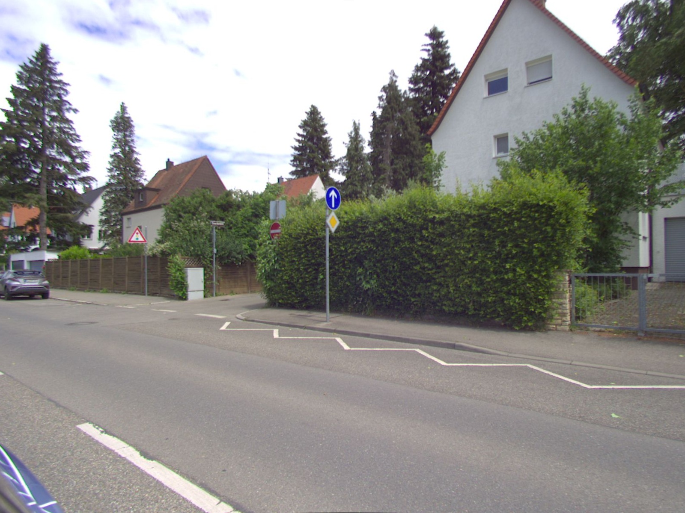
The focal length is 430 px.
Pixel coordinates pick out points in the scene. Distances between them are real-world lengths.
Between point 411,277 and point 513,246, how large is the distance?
273 centimetres

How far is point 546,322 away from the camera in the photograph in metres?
8.78

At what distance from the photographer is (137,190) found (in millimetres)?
49491

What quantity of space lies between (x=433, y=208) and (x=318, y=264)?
3.99 meters

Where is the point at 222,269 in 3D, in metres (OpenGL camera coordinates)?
(-5.73, -0.60, -20.65)

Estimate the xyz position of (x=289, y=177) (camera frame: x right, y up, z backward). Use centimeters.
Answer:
(-741, 1080, -5979)

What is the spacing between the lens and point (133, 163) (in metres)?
49.4

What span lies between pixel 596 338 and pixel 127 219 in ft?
143

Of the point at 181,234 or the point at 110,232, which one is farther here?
the point at 110,232

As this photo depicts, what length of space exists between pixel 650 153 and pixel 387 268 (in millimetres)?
7617

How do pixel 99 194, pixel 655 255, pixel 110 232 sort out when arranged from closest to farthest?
pixel 655 255 → pixel 110 232 → pixel 99 194

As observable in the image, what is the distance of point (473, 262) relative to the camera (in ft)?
31.5

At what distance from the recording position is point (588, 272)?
1019 cm

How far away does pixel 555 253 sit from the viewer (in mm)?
8574

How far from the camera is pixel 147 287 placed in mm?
20764

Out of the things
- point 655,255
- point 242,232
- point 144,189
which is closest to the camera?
point 655,255

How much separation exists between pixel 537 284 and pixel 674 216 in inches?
407

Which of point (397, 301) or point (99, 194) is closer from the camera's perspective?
point (397, 301)

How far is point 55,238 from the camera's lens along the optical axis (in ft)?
192

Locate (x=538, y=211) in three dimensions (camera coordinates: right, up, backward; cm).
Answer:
(404, 89, -872)

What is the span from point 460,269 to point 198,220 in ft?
47.4

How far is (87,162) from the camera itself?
50179 millimetres

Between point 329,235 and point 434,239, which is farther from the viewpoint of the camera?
point 329,235
